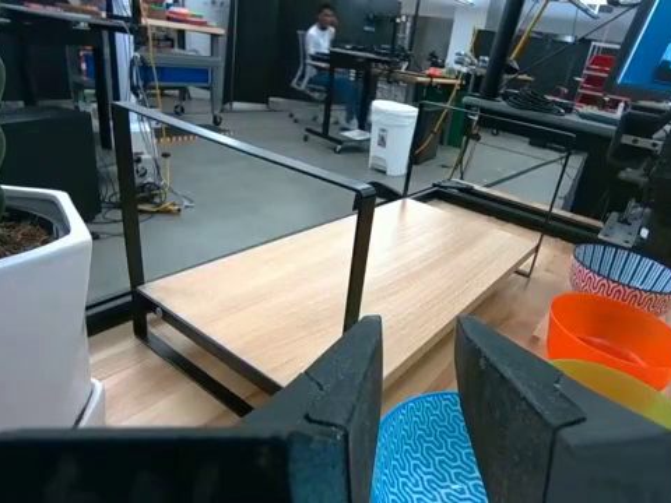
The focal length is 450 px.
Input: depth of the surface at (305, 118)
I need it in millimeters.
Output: 5090 millimeters from the camera.
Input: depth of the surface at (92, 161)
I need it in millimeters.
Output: 2351 millimeters from the camera.
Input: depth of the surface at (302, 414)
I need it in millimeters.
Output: 62 millimeters from the camera.
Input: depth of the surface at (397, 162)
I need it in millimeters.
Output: 3691 millimeters from the camera.
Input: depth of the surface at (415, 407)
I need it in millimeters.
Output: 254 millimeters from the camera.
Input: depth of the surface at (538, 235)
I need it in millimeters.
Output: 678 millimeters from the camera.
